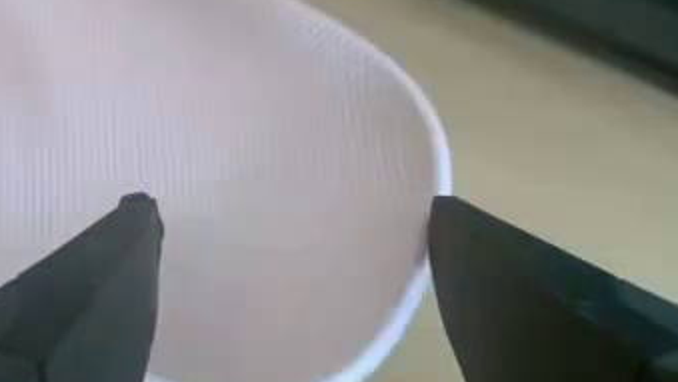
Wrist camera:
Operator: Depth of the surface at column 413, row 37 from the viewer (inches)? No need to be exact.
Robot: Roughly 6 inches
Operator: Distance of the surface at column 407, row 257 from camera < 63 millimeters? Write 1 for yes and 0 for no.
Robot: 0
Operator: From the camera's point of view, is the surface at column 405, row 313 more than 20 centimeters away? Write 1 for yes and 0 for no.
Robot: 0
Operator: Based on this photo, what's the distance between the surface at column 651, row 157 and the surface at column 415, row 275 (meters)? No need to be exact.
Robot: Roughly 0.07 meters
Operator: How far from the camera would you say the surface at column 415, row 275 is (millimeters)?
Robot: Roughly 134 millimeters
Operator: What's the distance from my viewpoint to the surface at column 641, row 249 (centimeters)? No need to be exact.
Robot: Roughly 16 centimeters
